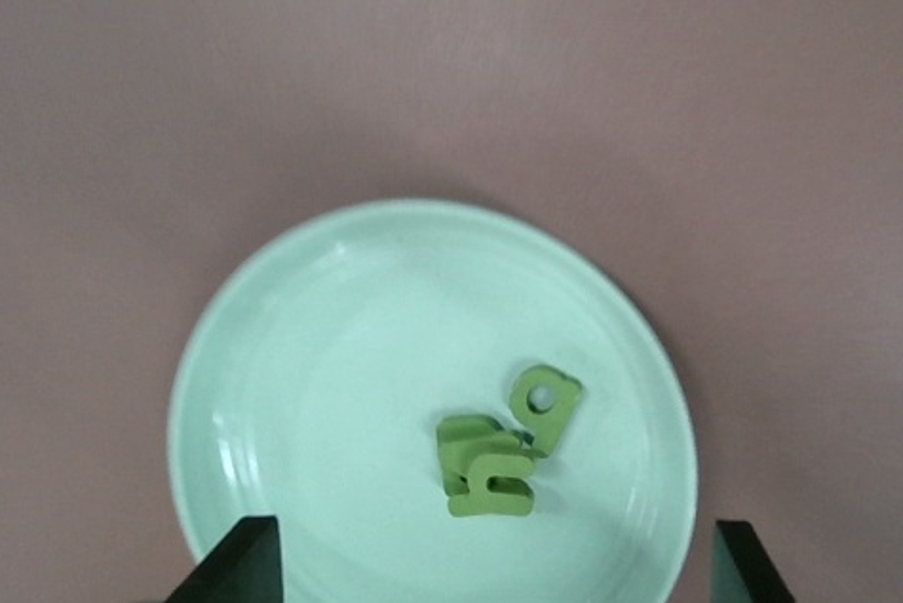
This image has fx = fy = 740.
To aim at the green plate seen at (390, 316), where should the TCP go, across and up or down?
1. 4.9 cm to the left and 3.8 cm down 2. 4.9 cm to the right and 3.8 cm up 3. 4.9 cm to the right and 3.8 cm down 4. 4.9 cm to the left and 3.8 cm up
4
If the gripper moves 20 cm in the direction it points, is it still short of the green plate, or not?
1. No 2. Yes
1
